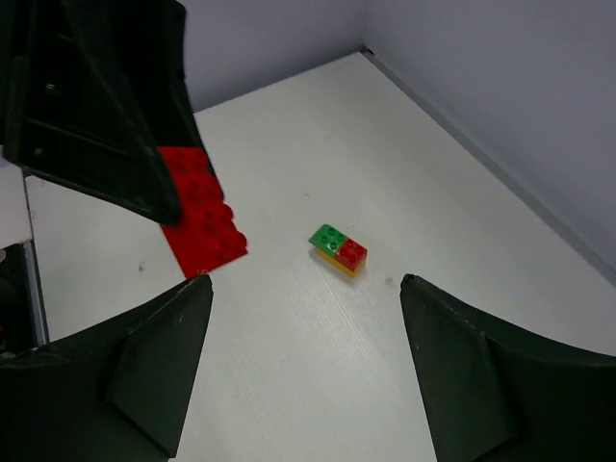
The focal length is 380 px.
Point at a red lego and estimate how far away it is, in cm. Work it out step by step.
Location: (206, 241)
Opposite edges: (162, 147), (219, 266)
Size in the image = sqrt((219 - 162)^2 + (266 - 147)^2) = 132 px
True size: about 6.3 cm
Distance = focal length * true size / size in the image = 380 * 6.3 / 132 = 18.1 cm
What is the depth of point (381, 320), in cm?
49.1
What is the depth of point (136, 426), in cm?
8.6
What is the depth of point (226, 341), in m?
0.486
